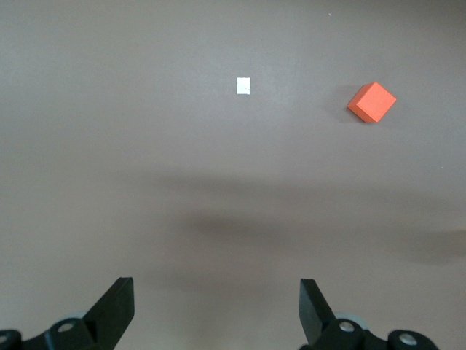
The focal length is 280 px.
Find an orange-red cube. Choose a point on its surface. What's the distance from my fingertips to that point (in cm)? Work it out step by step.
Where the fingertips would meet: pixel (217, 285), depth ≈ 16.4 cm
Orange-red cube: pixel (373, 100), depth ≈ 47.1 cm
Forward = object depth − fingertip depth = 47.1 − 16.4 = 30.7 cm
Right of the fingertips ≈ 24.2 cm
Down from the fingertips ≈ -19.3 cm
Total distance = √(forward² + right² + down²) = √(30.7² + 24.2² + (-19.3)²) = 43.6 cm
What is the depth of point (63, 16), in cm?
50.0
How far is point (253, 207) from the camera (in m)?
0.562
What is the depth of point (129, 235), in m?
0.582
